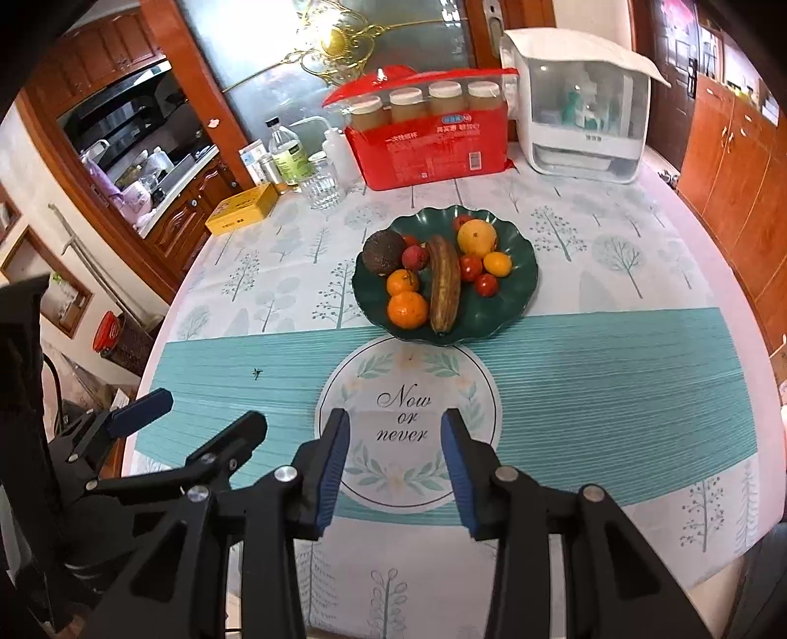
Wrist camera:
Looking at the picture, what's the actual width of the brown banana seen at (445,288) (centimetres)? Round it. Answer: I'd put it at 3 cm.
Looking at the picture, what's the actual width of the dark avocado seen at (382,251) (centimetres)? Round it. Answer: I'd put it at 6 cm.
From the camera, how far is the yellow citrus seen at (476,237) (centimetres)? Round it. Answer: Estimated at 36 cm.
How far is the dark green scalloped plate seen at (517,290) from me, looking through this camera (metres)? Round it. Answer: Roughly 0.34 m from the viewpoint.
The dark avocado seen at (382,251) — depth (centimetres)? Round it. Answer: 37 cm.
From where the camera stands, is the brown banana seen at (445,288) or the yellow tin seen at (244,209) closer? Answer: The brown banana sits closer.
